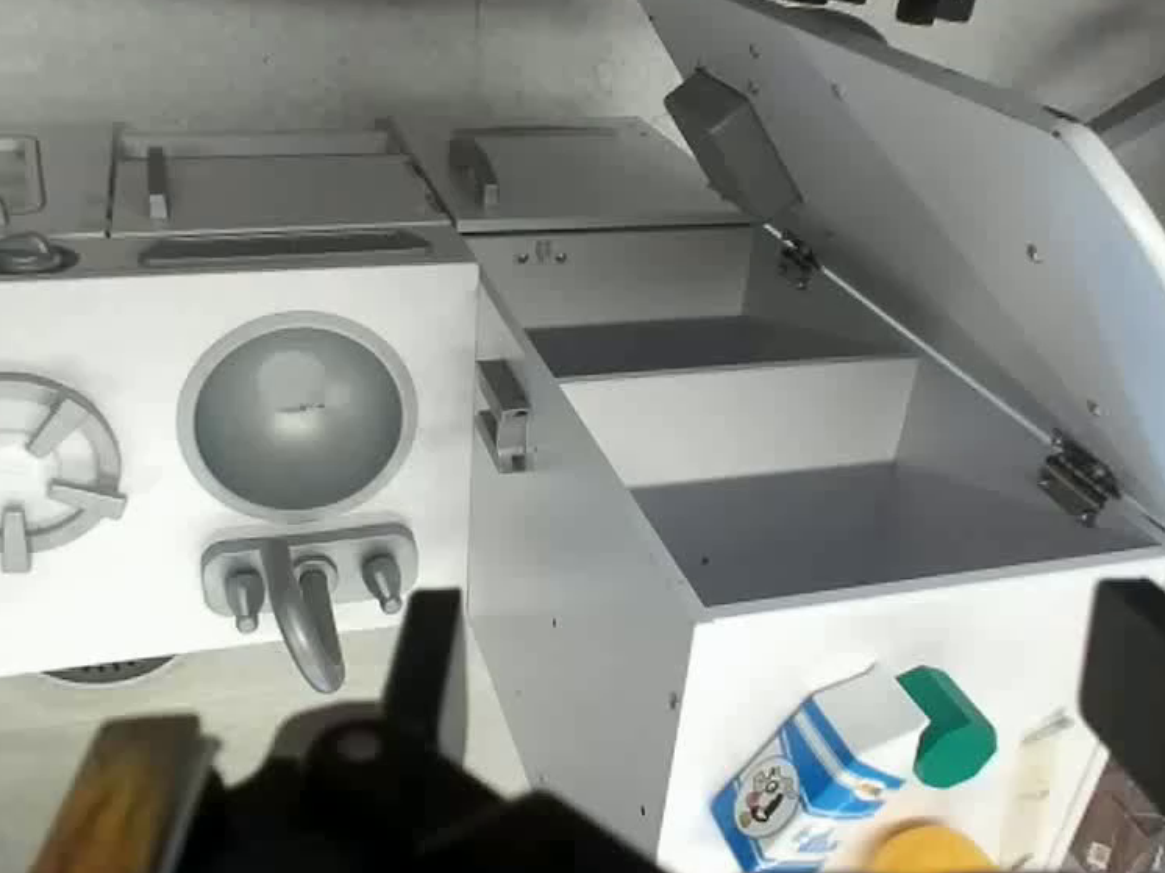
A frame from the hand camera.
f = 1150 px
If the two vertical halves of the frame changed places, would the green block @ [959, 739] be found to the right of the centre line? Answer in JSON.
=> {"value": "no"}
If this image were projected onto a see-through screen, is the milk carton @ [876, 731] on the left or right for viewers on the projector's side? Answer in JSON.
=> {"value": "right"}
